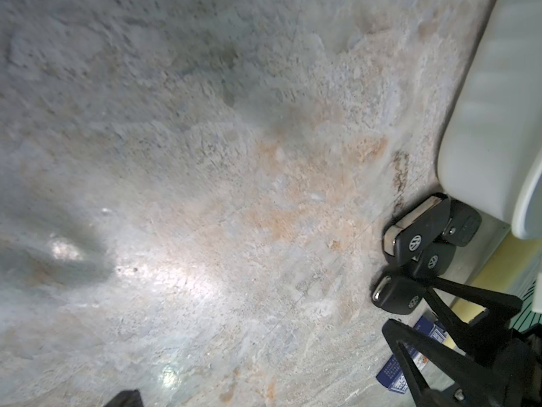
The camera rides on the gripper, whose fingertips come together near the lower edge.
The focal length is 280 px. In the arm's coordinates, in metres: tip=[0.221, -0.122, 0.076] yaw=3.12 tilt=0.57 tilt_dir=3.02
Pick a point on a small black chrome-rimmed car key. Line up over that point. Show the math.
Small black chrome-rimmed car key: at (409, 235)
Going straight down, the gripper lands at: (206, 287)
Error right in the picture ≈ 0.145 m
Error up in the picture ≈ -0.007 m (as if seen from straight overhead; perspective puts the point's pixel above the landing spot)
Picture right, in the arm's axes = (cos(yaw), sin(yaw)) = (cos(3.12), sin(3.12)) = (-1.000, 0.022)
Picture up, in the arm's axes = (-sin(yaw), cos(yaw)) = (-0.022, -1.000)
Move = error right × picture right + error up × picture up = 0.145 × (-1.000, 0.022) + (-0.007) × (-0.022, -1.000) = (-0.145, 0.010) m
New position = tip + move = (0.221, -0.122) + (-0.145, 0.010) = (0.076, -0.112) m
Distance to move = √((-0.145)² + 0.010²) = 0.145 m
Lined up before moving (within 0.02 m)? 0.145 ≥ 0.02, so no
